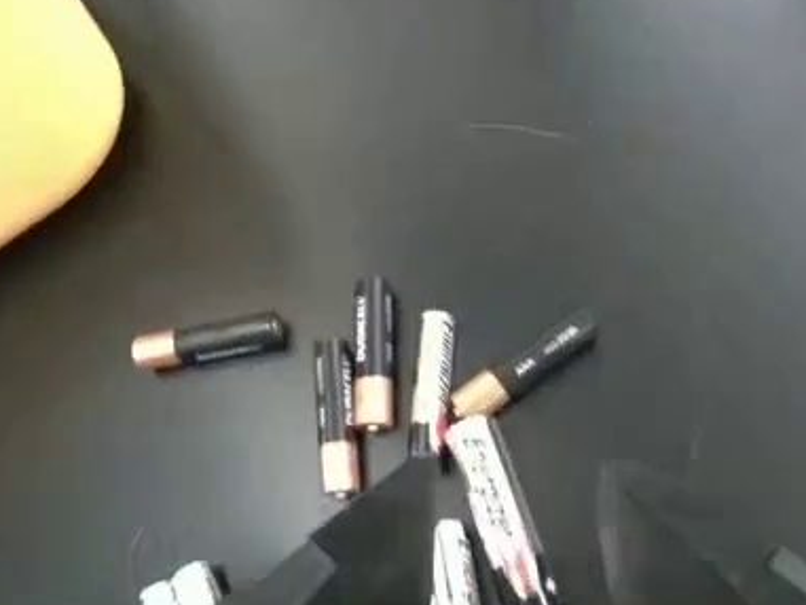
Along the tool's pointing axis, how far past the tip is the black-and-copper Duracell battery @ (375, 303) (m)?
roughly 0.091m
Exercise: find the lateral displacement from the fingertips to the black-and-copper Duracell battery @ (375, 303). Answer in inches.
left by 1.3in
